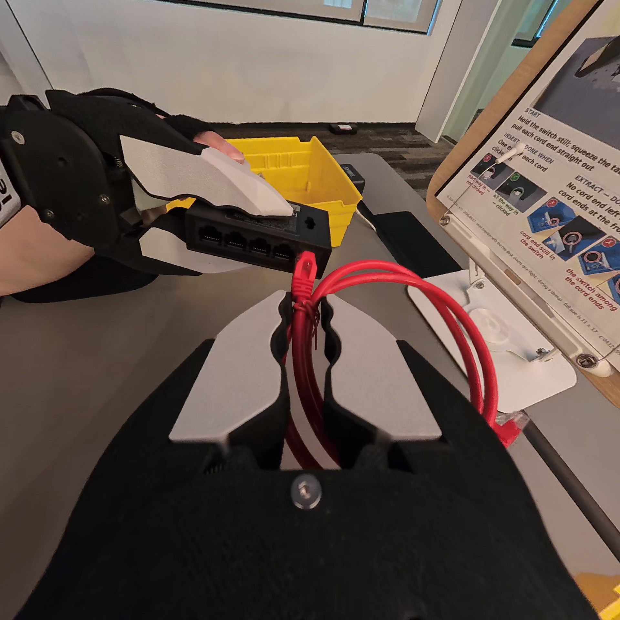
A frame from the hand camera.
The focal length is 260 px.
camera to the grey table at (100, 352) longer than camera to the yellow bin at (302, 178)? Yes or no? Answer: no
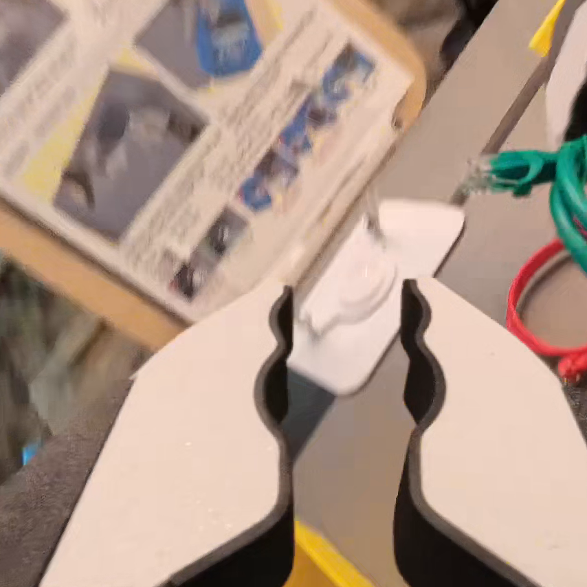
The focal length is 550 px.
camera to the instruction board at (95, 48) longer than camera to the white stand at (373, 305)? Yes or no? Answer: no
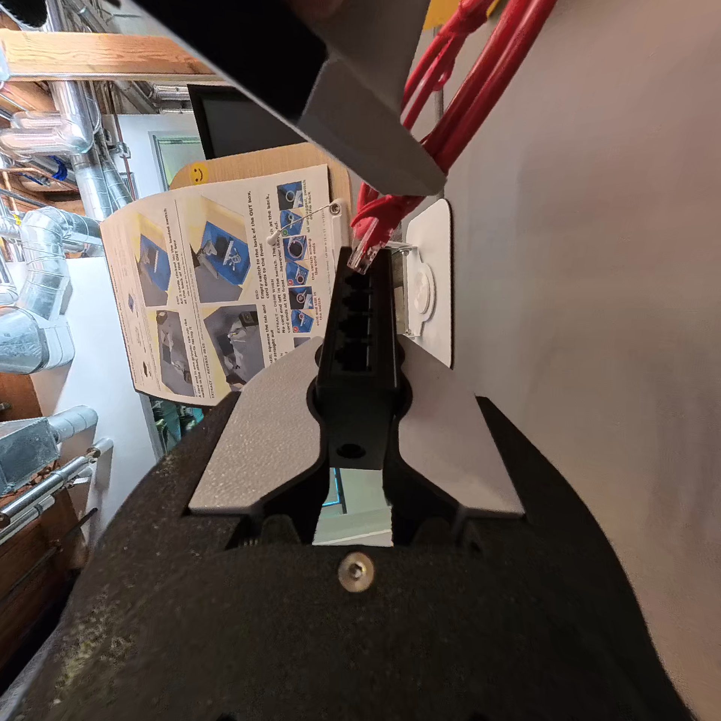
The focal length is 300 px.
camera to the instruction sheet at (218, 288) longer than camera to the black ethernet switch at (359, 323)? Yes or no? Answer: yes
